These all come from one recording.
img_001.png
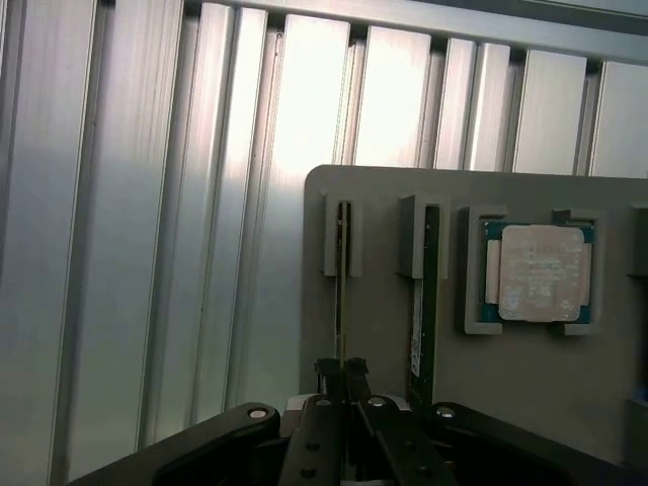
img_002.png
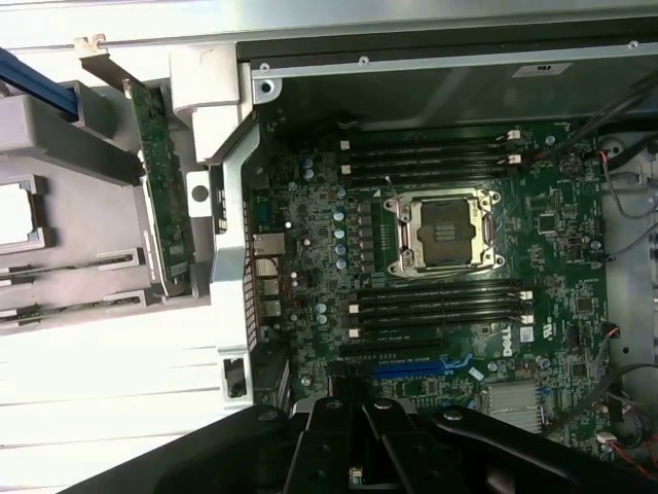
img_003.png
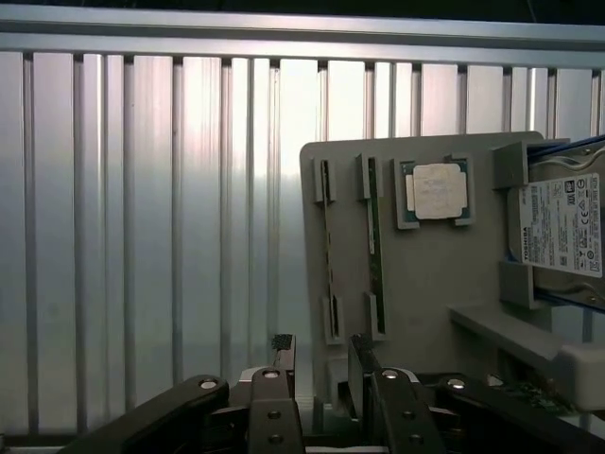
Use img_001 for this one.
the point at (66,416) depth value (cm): 18.7
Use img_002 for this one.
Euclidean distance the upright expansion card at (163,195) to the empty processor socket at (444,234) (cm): 23.2
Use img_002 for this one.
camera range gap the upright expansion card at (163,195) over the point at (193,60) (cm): 10.2
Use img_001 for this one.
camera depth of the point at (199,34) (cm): 18.9
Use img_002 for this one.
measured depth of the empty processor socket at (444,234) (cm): 35.3
